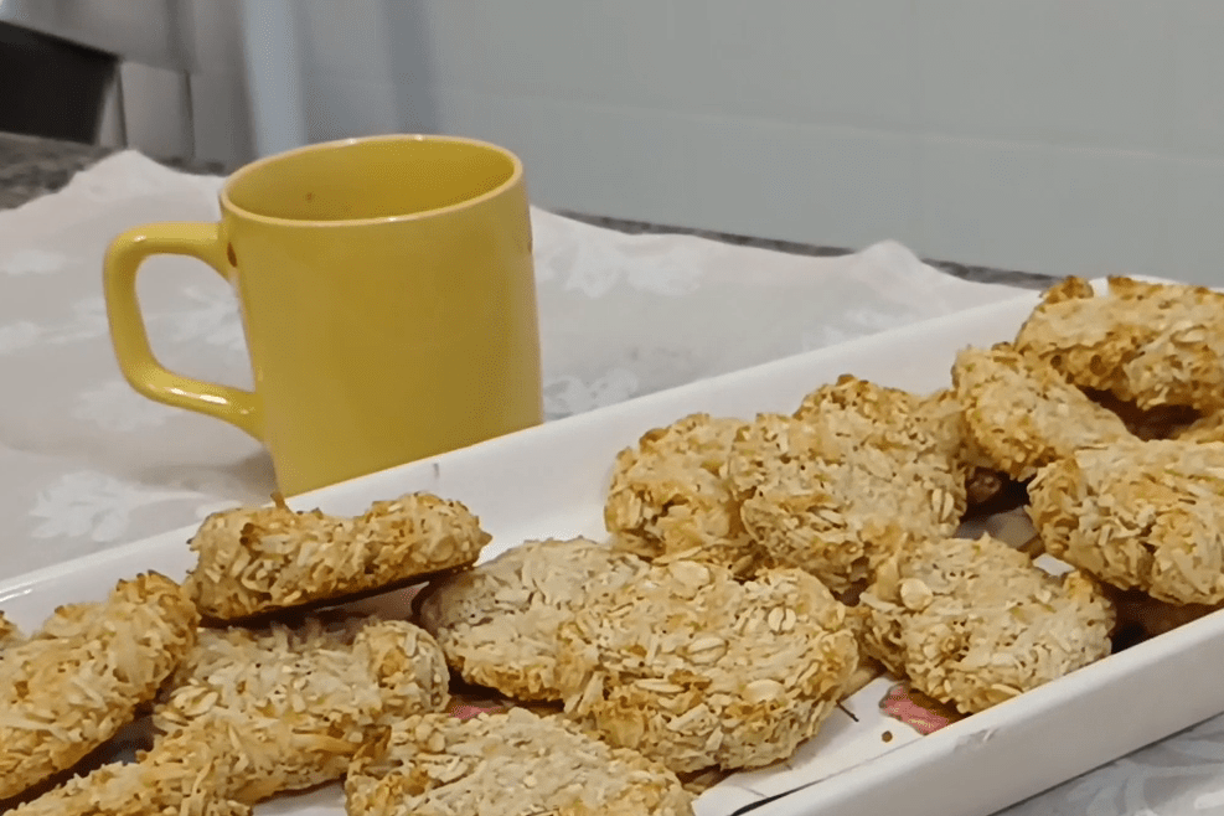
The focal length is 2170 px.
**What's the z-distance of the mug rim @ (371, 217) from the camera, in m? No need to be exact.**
0.57 m

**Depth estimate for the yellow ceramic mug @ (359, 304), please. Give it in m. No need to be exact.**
0.52 m

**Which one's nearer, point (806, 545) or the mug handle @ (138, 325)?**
point (806, 545)

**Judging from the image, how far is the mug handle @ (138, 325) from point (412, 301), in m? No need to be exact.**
0.10 m

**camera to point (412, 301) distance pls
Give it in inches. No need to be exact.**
20 in

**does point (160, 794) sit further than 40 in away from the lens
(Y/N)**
N

